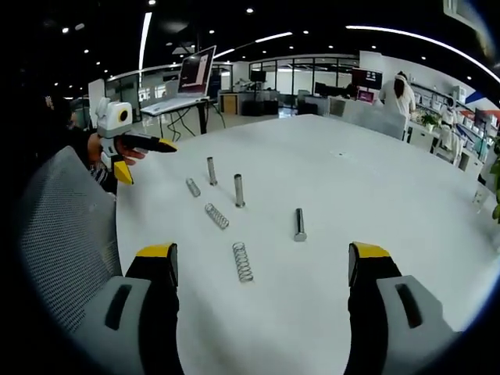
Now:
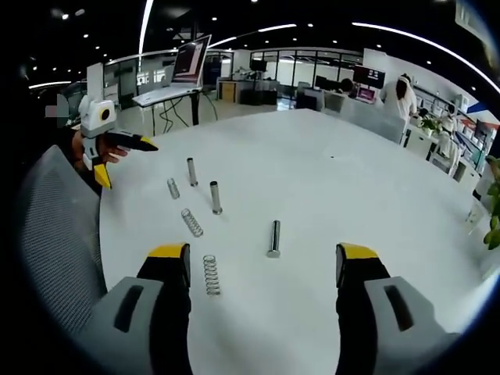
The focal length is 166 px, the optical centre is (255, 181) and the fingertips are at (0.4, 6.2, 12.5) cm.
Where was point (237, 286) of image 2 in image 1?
[266, 272]
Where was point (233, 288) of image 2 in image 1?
[263, 275]
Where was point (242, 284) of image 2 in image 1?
[273, 268]
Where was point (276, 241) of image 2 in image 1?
[302, 226]
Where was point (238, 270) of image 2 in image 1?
[268, 255]
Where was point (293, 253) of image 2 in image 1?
[318, 237]
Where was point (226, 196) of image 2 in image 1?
[246, 191]
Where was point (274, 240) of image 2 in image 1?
[299, 225]
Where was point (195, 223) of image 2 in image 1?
[220, 216]
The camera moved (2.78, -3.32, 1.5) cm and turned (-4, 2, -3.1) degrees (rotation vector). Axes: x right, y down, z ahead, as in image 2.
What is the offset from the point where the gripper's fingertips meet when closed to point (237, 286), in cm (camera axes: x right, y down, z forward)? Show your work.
Same point in image 1: (266, 272)
Lens distortion: too large to triangulate
Depth ≈ 17.3 cm
Right of the camera ≈ -2.3 cm
Down from the camera ≈ 12.9 cm
Offset = (right, down, depth) - fingertips = (-2.3, 12.9, 17.3) - (0.4, 6.2, 12.5) = (-2.7, 6.7, 4.8) cm
Between the fingers? no
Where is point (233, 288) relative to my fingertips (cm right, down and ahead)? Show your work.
Same point in image 1: (263, 275)
Lens distortion: too large to triangulate
Depth ≈ 17.0 cm
Right of the camera ≈ -2.6 cm
Down from the camera ≈ 13.1 cm
Offset = (right, down, depth) - fingertips = (-2.6, 13.1, 17.0) - (0.4, 6.2, 12.5) = (-3.0, 6.9, 4.5) cm
Between the fingers? no
